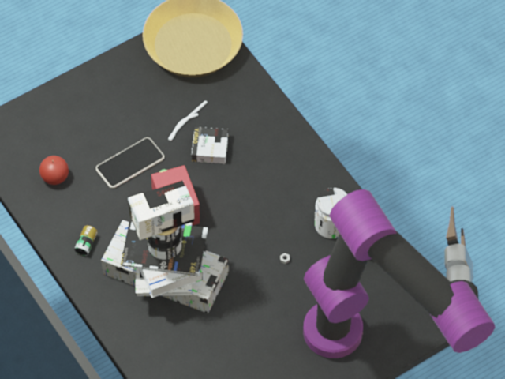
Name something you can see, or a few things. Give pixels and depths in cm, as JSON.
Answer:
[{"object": "battery", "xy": [85, 240], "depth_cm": 467.2}, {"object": "phone", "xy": [129, 163], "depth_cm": 481.3}]

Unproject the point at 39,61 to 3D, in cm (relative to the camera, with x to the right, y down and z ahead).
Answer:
(-62.4, -37.5, 606.5)

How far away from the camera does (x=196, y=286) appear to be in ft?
15.01

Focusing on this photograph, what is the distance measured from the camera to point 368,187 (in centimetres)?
583.5

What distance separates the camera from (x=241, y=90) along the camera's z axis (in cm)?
493.6

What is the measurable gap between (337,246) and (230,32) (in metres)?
0.91

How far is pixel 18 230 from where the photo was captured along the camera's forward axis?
5.75 metres

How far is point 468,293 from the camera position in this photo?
4215 mm

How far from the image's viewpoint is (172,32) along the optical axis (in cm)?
502.1

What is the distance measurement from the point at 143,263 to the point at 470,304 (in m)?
0.77

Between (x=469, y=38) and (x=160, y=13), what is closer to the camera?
(x=160, y=13)

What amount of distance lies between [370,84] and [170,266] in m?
1.65

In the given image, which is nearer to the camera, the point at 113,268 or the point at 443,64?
the point at 113,268

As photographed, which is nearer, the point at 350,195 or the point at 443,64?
the point at 350,195

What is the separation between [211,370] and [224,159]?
54.1 cm

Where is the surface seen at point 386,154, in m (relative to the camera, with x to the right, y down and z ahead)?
(0.380, -0.100, 5.895)

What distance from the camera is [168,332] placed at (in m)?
4.58

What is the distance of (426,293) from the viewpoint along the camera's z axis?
4.20 metres
